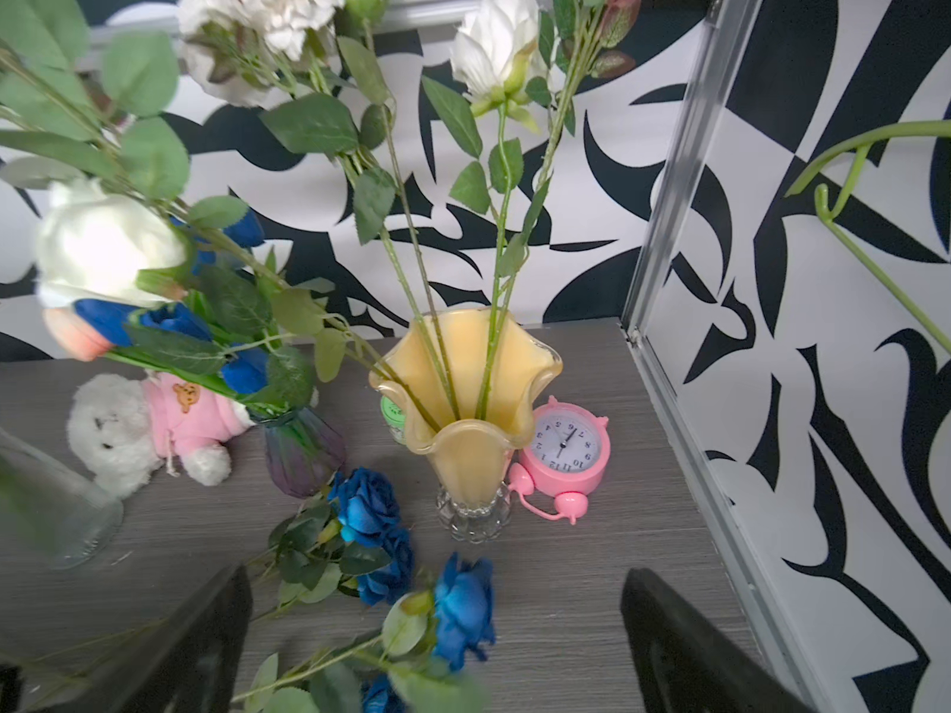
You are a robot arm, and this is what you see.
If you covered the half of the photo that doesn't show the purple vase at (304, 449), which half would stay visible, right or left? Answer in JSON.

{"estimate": "left"}

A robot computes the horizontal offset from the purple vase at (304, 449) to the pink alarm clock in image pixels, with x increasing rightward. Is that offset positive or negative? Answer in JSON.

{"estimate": "positive"}

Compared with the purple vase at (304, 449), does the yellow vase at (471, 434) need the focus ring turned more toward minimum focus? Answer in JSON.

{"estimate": "yes"}

